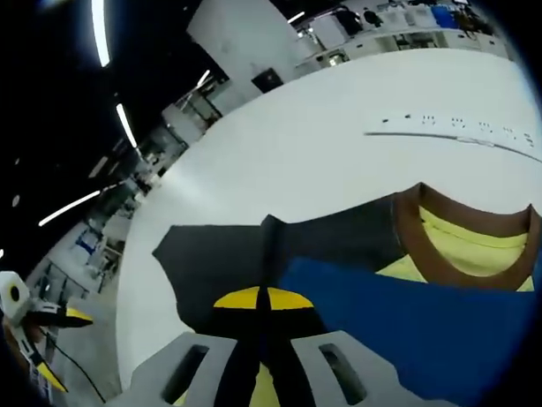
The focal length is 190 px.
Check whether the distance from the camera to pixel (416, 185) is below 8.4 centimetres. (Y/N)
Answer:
N.
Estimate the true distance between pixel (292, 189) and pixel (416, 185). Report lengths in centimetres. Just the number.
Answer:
14.1
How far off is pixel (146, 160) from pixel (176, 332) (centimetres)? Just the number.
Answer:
551.5
